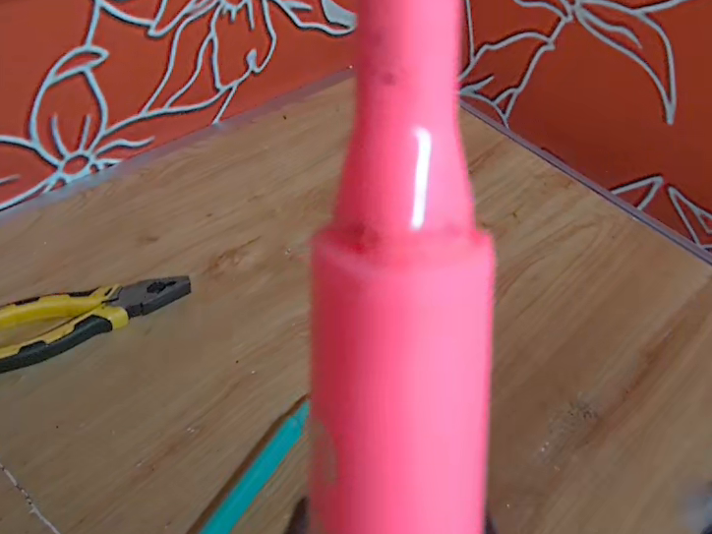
In camera coordinates, the surface at (44, 469) has a depth of 44.9 cm.
In this image, the depth of the surface at (21, 450) is roughly 45.5 cm.
The range from the camera to the surface at (240, 476) is 46.0 cm.
